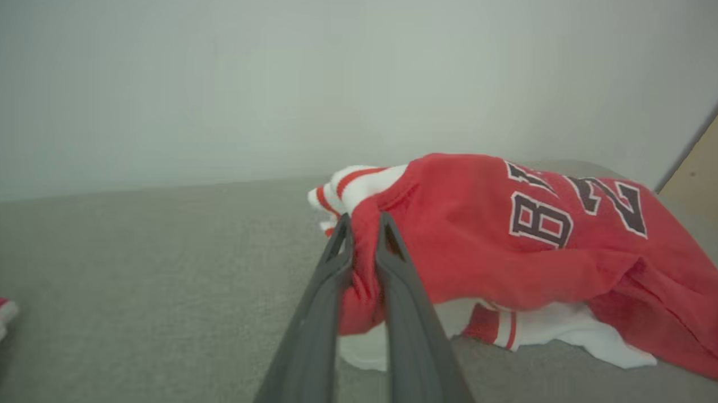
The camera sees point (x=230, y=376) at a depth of 16.0 centimeters.
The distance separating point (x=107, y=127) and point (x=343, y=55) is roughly 37.2 centimeters.
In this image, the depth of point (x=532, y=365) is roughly 19.2 centimeters.
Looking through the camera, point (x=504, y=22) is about 50.6 centimeters away.
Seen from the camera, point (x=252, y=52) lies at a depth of 40.9 centimeters.
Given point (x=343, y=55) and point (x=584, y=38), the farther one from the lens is point (x=584, y=38).
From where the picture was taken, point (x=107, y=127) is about 39.0 centimeters away.
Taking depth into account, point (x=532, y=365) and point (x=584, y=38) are 70.6 centimeters apart.
